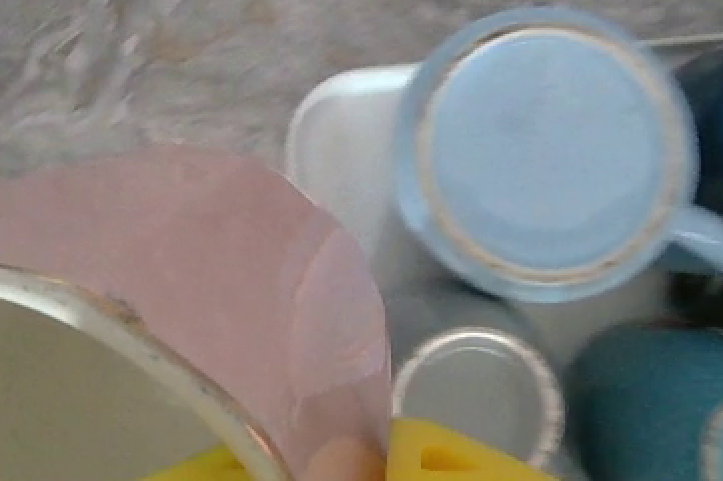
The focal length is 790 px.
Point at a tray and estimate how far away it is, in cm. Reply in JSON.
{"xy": [346, 118], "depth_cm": 35.2}
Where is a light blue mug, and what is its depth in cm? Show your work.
Pixel: (546, 148)
Edge pixels: (396, 180), (693, 128)
Size in the image = sqrt((693 - 396)^2 + (180 - 128)^2) = 302 px
True size ≈ 10.3 cm
Depth = focal length * true size / size in the image = 790 * 10.3 / 302 = 26.9 cm
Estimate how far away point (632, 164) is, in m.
0.264
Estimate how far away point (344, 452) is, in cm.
7.9
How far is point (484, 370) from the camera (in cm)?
23.9
